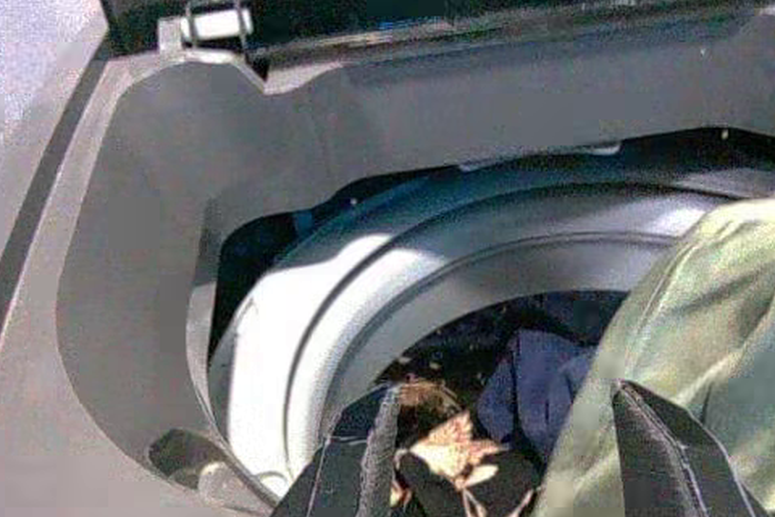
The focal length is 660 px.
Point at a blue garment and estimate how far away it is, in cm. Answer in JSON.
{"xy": [532, 390], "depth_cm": 52.2}
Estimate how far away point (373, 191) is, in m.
0.42
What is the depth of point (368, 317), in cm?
43.3
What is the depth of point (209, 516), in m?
0.13
